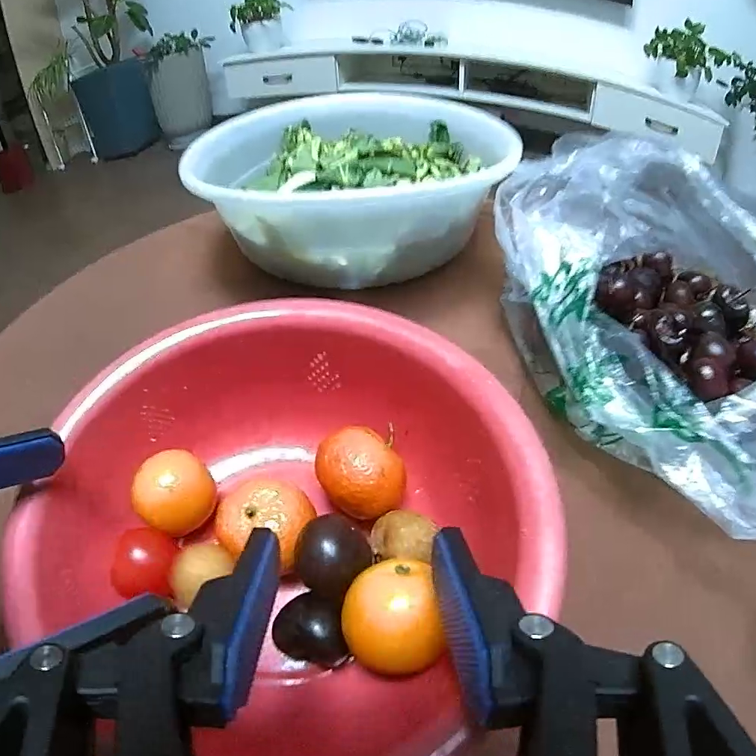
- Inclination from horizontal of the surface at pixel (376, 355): 67°
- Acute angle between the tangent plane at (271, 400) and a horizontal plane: 59°
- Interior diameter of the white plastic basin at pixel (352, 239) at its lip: 22.0 cm
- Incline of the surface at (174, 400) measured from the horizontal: 68°
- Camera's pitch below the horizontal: 49°
